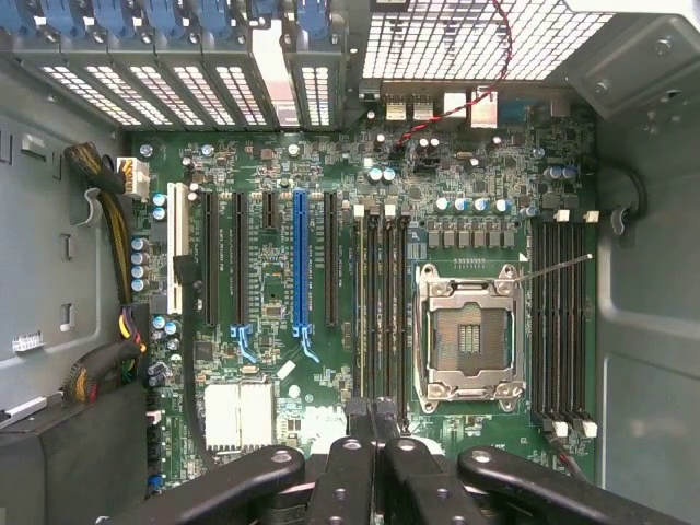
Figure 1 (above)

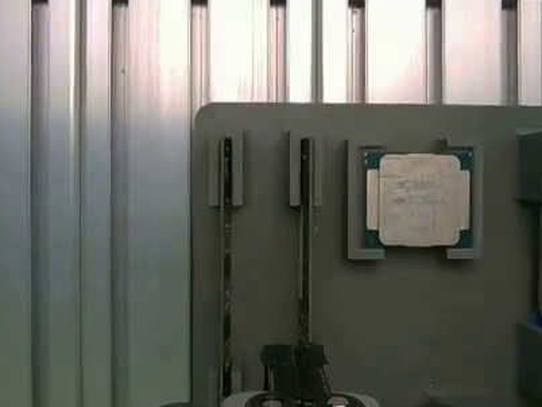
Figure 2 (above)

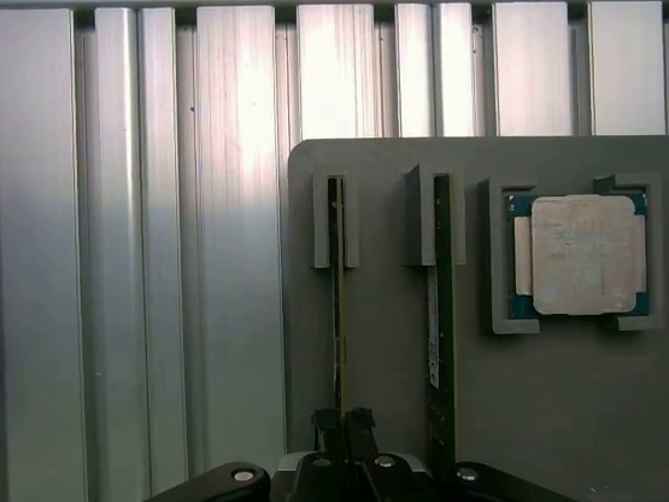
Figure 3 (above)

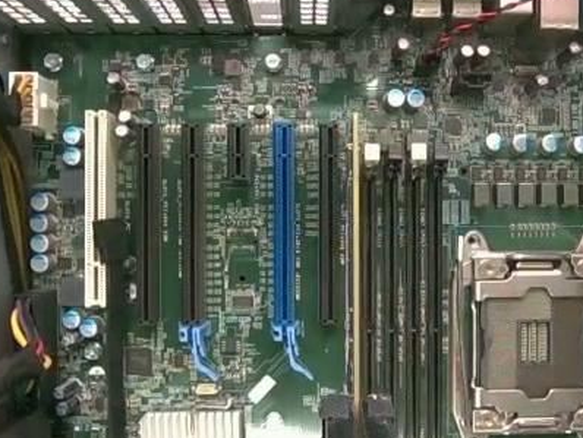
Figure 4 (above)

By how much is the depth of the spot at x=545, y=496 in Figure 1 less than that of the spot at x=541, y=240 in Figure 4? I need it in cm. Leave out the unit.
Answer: 17.5
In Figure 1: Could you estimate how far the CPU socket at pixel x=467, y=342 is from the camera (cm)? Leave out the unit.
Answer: 29.7
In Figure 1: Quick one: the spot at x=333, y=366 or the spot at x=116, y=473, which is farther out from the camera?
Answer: spot at x=333, y=366
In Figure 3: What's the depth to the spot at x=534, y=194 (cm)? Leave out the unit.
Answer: 18.7
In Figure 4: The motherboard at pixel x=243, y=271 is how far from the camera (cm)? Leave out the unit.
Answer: 26.7
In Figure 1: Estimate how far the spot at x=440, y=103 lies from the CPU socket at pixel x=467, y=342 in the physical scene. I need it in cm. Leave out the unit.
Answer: 16.1
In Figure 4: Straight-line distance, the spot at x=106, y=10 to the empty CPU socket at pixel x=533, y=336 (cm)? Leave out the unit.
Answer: 23.6
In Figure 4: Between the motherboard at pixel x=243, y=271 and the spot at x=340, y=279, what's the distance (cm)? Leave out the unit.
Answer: 4.4
